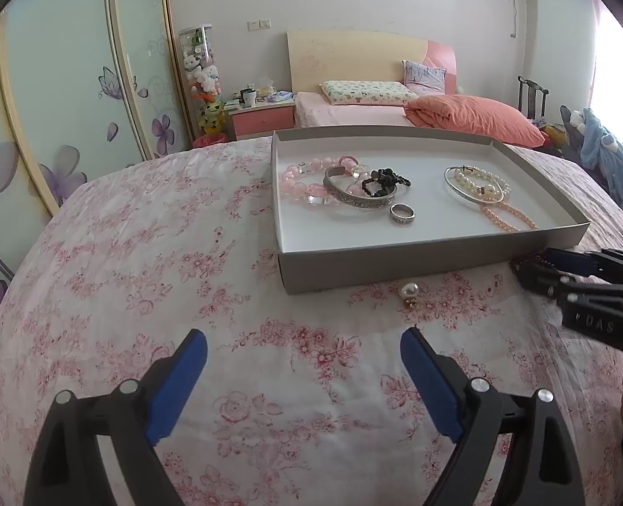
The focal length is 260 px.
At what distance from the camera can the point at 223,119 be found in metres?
1.702

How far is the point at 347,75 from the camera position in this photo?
1.720m

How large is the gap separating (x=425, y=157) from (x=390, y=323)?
24.1cm

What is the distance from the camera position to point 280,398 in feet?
0.377

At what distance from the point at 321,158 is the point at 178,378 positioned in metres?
0.262

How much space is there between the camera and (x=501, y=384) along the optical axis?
0.107 metres

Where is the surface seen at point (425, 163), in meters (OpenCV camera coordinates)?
(0.137, -0.108, 0.281)

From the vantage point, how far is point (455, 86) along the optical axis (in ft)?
5.851

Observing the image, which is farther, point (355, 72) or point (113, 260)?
point (355, 72)

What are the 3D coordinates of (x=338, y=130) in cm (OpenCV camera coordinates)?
(3.2, -14.6, 28.9)

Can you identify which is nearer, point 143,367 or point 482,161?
point 143,367

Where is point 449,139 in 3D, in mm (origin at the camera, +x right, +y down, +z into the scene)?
(190, -158, 302)

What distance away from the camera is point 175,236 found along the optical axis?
0.206 m

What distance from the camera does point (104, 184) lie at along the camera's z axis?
31.7 centimetres

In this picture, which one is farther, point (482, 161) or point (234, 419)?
point (482, 161)

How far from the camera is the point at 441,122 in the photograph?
1.039 meters

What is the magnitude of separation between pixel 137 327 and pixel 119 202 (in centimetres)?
21.2

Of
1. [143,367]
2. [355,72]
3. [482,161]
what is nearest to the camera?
[143,367]

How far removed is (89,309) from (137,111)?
4.548ft

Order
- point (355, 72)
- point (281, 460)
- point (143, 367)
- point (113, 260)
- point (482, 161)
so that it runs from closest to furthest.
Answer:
point (281, 460), point (143, 367), point (113, 260), point (482, 161), point (355, 72)

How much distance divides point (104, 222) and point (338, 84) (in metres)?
1.861

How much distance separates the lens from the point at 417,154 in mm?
299

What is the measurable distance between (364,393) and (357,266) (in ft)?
0.229
